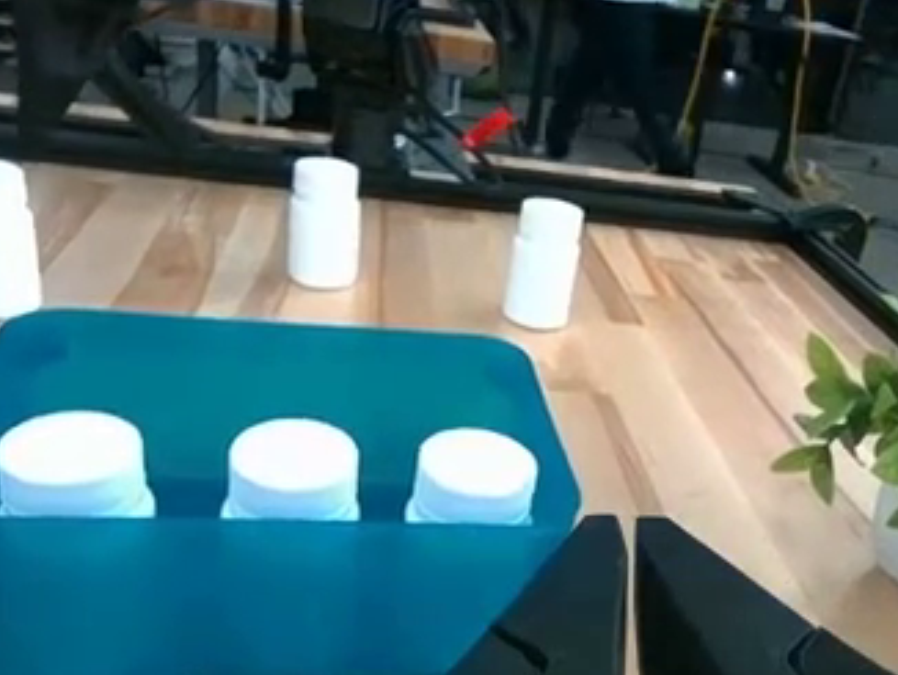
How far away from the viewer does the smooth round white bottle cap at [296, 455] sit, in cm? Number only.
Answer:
25.4
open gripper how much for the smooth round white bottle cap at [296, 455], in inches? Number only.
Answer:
1.4
